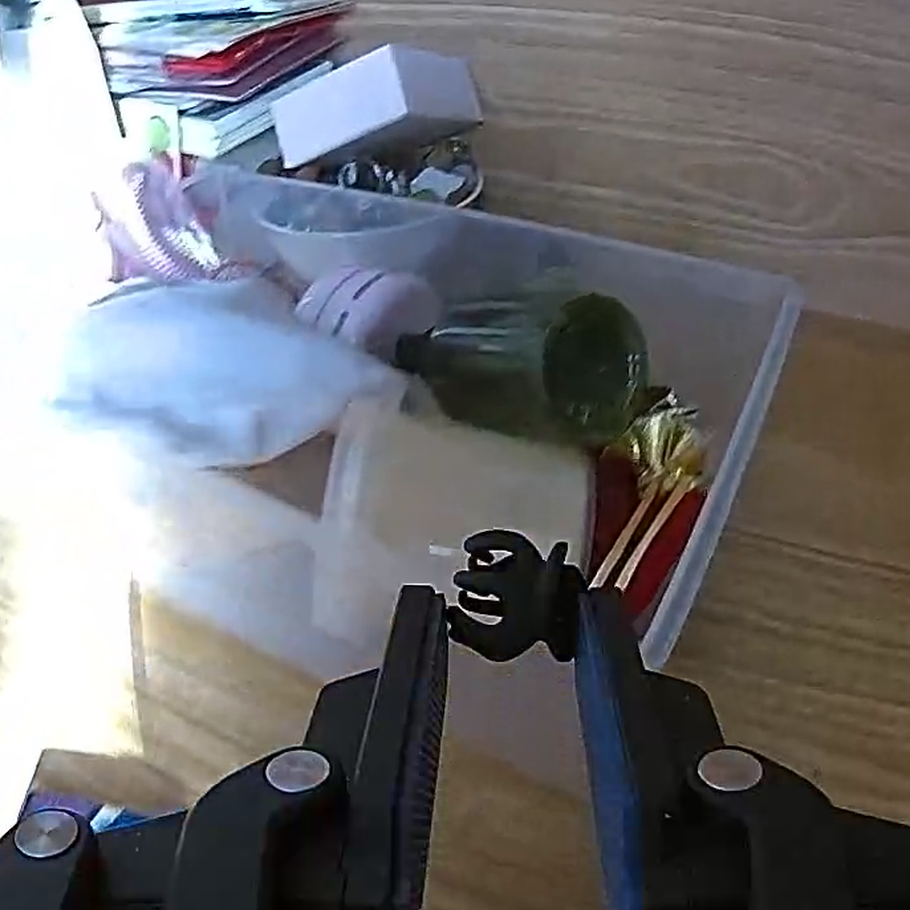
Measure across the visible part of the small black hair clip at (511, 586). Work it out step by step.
True size: about 2.0 cm
Edges: (509, 661), (513, 531)
Apparent size = sqrt((513 - 509)^2 + (661 - 531)^2) = 130 px
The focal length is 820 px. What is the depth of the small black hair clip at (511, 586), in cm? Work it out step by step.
Depth = focal length * true size / apparent size = 820 * 2.0 / 130 = 12.6 cm
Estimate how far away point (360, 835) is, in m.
0.069
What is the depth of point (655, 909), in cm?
6.2
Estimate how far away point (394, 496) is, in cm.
19.8
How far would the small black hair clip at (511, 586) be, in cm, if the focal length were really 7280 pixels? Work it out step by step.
Depth = focal length * true size / apparent size = 7280 * 2.0 / 130 = 112.0 cm
